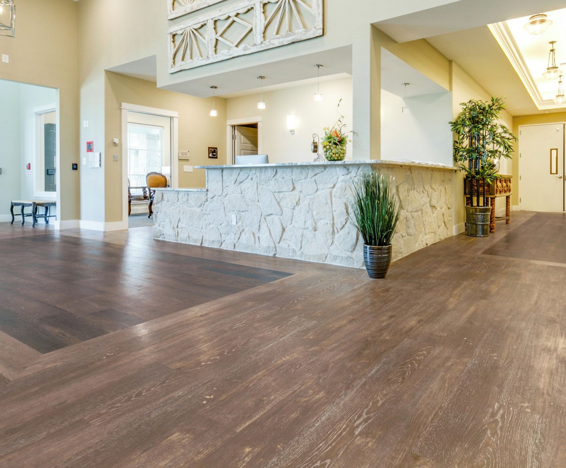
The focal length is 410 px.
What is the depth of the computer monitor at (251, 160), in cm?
476.6
